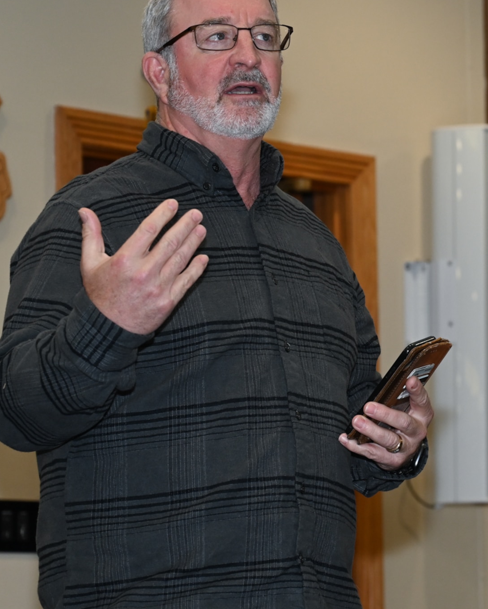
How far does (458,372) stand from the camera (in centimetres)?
729

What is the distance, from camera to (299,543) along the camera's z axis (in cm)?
334

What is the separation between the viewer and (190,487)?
10.8ft

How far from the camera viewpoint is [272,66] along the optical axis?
402 centimetres

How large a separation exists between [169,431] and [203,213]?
507mm

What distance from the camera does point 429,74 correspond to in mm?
7812

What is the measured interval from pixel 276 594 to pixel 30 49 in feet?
11.0

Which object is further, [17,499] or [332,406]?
[17,499]

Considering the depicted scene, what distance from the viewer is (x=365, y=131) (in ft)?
24.7

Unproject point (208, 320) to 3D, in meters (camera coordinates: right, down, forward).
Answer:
(-0.05, 0.02, 3.45)

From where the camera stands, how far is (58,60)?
6444 mm

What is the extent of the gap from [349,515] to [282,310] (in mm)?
325

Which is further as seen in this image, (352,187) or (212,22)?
(352,187)

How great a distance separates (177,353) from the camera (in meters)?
3.40

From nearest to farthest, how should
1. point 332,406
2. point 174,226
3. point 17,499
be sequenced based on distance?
point 174,226
point 332,406
point 17,499

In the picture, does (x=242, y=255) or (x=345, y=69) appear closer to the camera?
(x=242, y=255)

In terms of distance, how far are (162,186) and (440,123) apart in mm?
4183

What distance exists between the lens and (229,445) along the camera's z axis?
10.9 ft

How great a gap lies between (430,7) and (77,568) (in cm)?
486

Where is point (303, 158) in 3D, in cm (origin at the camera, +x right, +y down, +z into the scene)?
(18, -44, 720)

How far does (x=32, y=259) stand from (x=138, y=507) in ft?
1.35

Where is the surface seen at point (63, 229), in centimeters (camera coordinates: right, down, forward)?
(-26, -11, 342)

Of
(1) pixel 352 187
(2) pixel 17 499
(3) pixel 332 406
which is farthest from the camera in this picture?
(1) pixel 352 187
